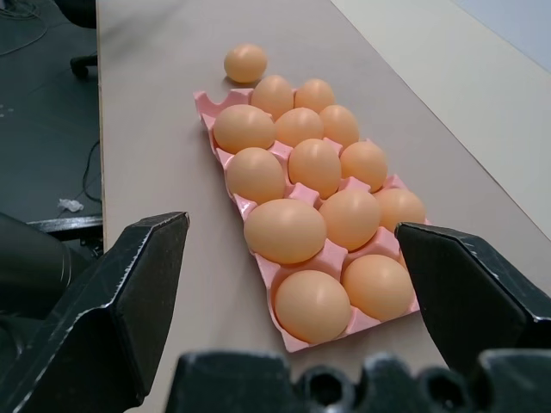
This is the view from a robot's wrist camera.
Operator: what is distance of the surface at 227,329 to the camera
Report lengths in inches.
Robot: 7.9 in
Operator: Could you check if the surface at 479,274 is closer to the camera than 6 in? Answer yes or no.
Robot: yes
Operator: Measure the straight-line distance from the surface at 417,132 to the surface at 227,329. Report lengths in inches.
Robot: 12.1 in
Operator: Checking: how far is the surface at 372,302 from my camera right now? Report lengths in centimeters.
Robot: 19.5 cm
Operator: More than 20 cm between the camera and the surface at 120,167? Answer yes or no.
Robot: yes
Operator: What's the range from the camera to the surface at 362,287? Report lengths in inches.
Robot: 7.8 in
